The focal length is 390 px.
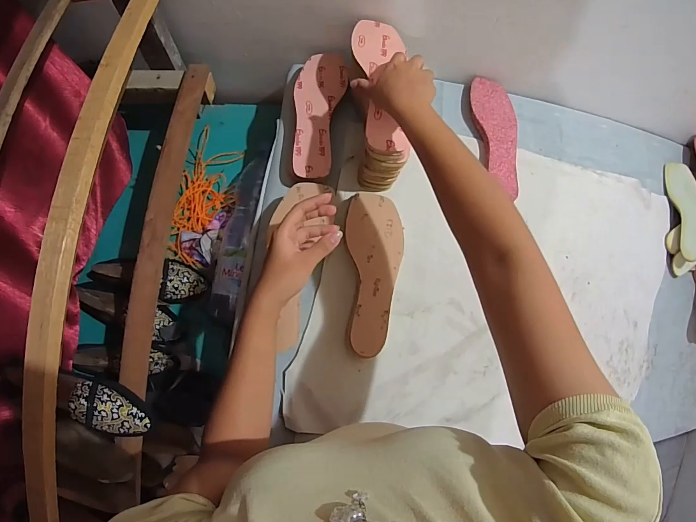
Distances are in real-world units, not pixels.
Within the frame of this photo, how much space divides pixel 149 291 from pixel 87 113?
0.930 ft

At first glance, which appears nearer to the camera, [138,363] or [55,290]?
[55,290]

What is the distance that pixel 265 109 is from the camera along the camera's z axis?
0.765 metres

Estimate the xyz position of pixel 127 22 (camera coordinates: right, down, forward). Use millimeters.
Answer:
(-242, -259, 324)

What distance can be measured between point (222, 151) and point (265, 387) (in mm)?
530

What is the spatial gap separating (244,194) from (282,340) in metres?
0.300

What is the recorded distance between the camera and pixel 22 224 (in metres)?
0.475

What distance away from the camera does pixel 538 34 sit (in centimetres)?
51.6

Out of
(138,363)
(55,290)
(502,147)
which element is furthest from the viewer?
(502,147)

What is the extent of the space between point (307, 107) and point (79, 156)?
392 mm

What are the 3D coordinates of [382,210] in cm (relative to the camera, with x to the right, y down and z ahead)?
(5.1, -7.3, 57.5)

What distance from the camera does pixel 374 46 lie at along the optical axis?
1.728 feet

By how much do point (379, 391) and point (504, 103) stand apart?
0.542 meters

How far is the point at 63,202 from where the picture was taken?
0.282 metres

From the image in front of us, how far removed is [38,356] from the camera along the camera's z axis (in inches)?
10.04

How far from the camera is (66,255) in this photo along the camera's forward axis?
0.918 ft

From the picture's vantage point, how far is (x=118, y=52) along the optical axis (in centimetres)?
31.6

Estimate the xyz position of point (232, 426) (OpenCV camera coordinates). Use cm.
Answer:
(-11.8, 18.0, 38.1)

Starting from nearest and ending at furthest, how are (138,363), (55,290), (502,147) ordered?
1. (55,290)
2. (138,363)
3. (502,147)

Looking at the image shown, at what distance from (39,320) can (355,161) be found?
1.655ft

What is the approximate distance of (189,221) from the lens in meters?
0.719

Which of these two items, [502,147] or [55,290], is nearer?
[55,290]

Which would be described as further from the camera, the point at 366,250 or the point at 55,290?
the point at 366,250
